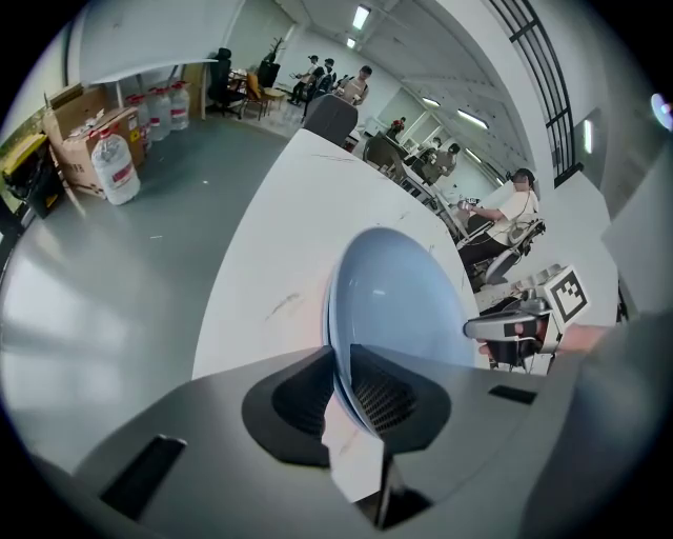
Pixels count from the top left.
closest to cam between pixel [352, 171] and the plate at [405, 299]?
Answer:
plate at [405, 299]
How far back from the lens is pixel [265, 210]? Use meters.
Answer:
0.188
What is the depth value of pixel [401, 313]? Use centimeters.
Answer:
17.0
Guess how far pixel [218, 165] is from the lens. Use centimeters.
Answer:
120.5
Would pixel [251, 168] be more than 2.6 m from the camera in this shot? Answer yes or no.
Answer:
no
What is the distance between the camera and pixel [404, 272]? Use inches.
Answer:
7.4
